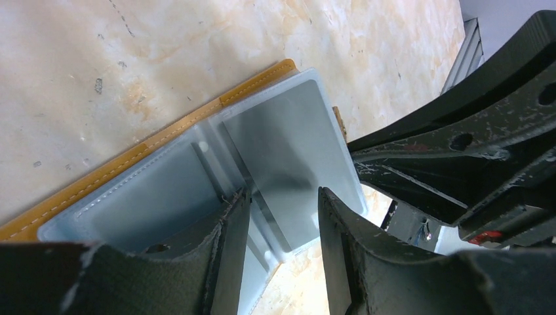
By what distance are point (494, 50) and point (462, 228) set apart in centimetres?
57.1

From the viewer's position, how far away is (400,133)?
147 millimetres

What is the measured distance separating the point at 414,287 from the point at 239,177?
111 millimetres

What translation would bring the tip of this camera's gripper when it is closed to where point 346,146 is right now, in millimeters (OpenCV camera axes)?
(35, -25, 5)

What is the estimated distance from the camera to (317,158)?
0.495 ft

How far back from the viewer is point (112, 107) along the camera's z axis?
112mm

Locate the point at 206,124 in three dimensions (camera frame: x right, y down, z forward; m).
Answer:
(-0.037, -0.016, 0.138)

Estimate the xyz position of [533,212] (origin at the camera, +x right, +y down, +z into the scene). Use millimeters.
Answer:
(106, 23, 118)

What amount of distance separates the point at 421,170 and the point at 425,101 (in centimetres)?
23.3

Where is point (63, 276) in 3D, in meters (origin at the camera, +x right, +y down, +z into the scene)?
(-0.025, 0.013, 0.031)

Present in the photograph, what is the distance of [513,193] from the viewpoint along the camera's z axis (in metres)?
0.122

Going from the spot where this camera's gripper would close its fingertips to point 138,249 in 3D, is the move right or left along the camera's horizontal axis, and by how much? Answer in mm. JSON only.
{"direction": "left", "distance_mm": 57}

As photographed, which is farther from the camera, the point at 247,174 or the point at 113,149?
the point at 247,174

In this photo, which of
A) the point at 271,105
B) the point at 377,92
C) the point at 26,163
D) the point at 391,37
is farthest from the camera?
the point at 391,37

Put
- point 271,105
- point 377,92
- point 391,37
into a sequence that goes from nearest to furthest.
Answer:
point 271,105, point 377,92, point 391,37

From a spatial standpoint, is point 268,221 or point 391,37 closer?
point 268,221

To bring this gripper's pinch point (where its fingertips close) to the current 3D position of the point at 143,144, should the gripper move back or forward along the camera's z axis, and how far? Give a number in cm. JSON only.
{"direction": "back", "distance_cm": 2.9}

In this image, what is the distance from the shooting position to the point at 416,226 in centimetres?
31.5

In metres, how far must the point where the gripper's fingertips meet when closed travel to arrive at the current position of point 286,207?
0.012

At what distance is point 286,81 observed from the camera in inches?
5.47

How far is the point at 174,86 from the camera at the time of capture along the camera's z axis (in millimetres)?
130

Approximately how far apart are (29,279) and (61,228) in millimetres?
83

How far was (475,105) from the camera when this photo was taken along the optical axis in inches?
4.85

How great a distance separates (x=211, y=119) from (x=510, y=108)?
4.92 inches

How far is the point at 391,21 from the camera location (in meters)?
0.286

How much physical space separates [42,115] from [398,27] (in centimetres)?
31.5
